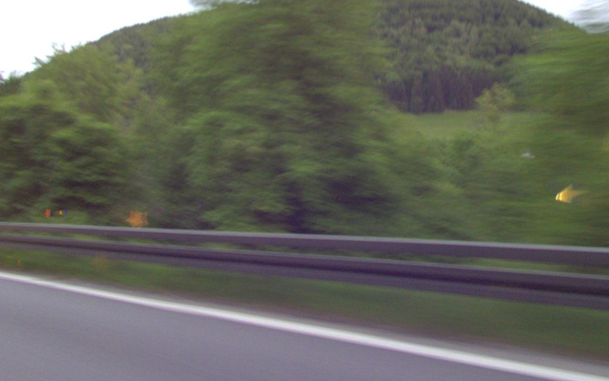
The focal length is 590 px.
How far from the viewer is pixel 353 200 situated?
2598 centimetres

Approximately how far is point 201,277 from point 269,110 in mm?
16810

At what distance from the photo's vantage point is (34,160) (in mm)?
23670

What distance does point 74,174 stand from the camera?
23061mm

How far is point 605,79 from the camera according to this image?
14.9m

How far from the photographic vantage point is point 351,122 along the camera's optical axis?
88.7 ft

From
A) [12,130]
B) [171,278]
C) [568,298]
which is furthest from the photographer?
[12,130]

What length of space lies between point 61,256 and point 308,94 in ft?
61.3

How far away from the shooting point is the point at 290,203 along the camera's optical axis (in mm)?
27327

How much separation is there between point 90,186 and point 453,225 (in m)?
15.5

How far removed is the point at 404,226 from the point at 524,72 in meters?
10.3

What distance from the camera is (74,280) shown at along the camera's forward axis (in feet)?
36.3

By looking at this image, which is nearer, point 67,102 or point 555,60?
point 555,60

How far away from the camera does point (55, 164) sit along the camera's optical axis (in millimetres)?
23022

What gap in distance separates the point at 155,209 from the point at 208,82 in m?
6.06

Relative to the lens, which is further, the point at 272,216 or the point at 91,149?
the point at 272,216

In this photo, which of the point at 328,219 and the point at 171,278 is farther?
the point at 328,219

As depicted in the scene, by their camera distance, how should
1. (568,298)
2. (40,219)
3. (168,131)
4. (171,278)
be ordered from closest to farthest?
(568,298)
(171,278)
(40,219)
(168,131)

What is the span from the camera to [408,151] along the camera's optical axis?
109 feet

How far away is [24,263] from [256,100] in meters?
11.6

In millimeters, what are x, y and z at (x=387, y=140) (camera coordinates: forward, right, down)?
(28428, 3994, -2332)

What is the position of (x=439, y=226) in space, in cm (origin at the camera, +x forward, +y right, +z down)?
(2441, 557, 145)

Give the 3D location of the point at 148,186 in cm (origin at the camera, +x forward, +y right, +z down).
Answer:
(2967, -797, -22)
